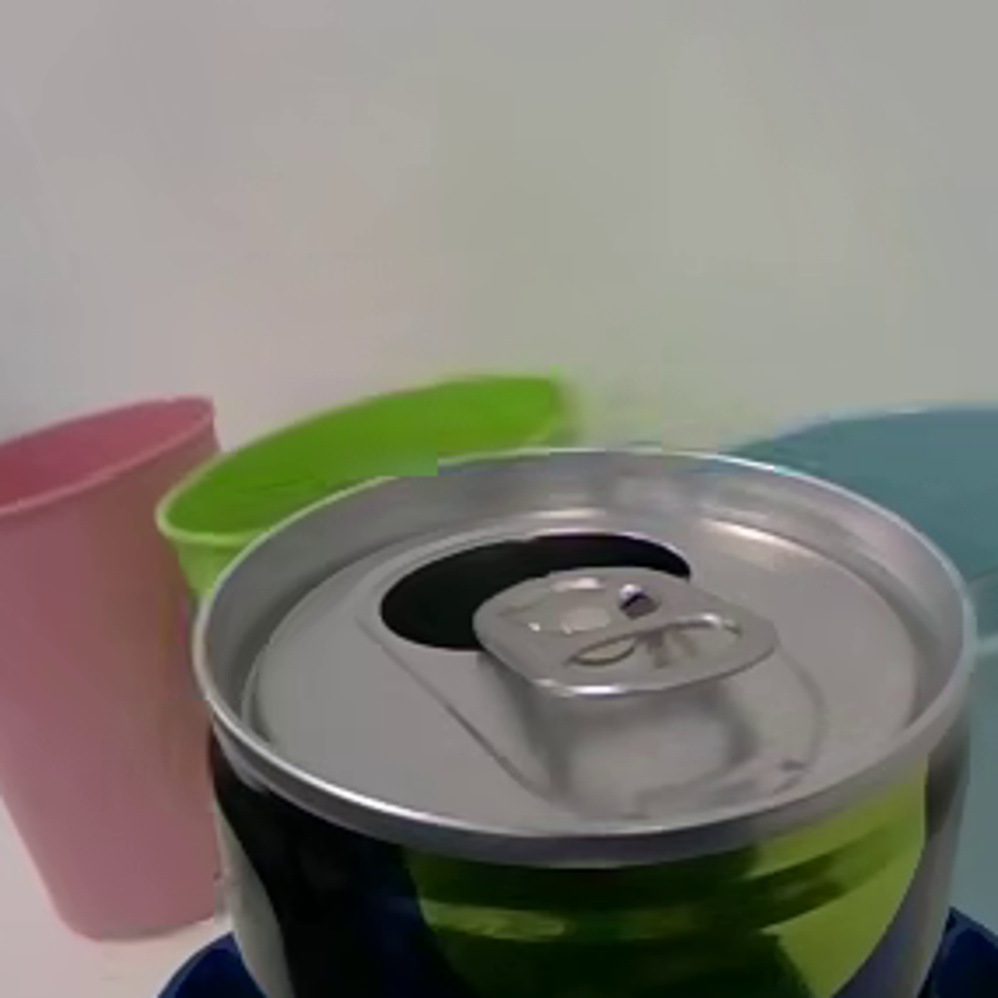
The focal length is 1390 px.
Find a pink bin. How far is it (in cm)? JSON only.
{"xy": [54, 604], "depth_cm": 58.8}
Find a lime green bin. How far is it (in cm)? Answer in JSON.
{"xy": [386, 442], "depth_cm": 59.9}
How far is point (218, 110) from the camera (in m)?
0.69
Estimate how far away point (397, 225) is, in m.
0.64
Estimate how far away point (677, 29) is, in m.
0.49
